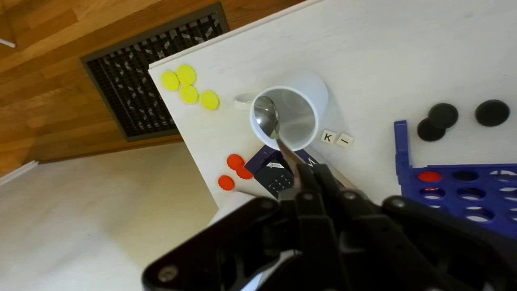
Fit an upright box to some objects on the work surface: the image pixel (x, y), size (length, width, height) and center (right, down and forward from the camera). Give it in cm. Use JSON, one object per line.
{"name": "white mug", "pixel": [301, 101], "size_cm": [14.7, 7.8, 10.8], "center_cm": [2.0, -4.0, 39.5]}

